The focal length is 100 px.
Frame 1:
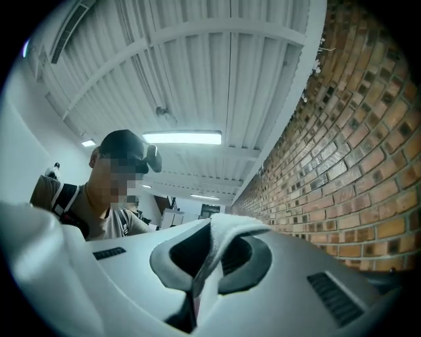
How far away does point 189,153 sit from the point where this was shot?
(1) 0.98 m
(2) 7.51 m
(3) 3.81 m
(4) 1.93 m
(4) 1.93 m
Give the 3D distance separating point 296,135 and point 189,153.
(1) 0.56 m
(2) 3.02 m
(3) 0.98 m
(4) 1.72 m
(4) 1.72 m
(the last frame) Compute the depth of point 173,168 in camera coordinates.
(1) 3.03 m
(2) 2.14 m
(1) 3.03 m
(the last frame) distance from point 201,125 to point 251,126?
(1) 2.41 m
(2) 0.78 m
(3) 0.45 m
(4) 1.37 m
(2) 0.78 m
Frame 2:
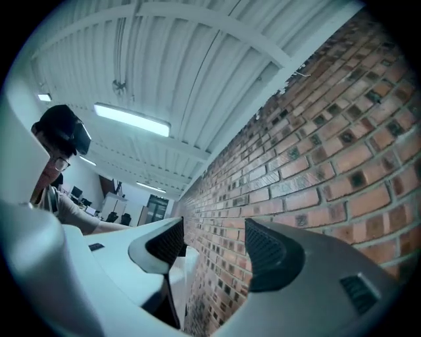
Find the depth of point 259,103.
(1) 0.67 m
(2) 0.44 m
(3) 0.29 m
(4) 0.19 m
(1) 0.67 m
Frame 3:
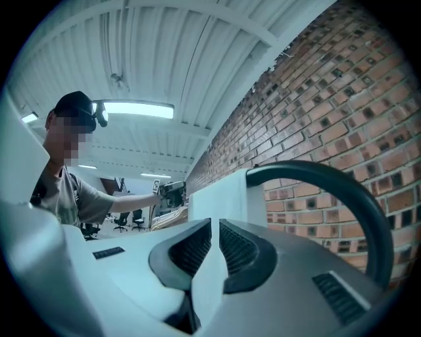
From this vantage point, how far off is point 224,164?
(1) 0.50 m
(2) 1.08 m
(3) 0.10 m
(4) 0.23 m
(2) 1.08 m
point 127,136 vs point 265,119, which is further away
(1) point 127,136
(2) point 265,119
(1) point 127,136
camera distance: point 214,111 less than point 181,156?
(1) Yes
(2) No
(1) Yes
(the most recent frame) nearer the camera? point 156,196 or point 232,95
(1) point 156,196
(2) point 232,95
(1) point 156,196
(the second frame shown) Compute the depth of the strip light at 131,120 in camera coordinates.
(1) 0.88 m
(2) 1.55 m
(1) 0.88 m
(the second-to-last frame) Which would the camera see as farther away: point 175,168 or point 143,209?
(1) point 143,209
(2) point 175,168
(1) point 143,209
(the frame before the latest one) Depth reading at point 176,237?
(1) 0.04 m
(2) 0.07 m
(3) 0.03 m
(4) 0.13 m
(2) 0.07 m
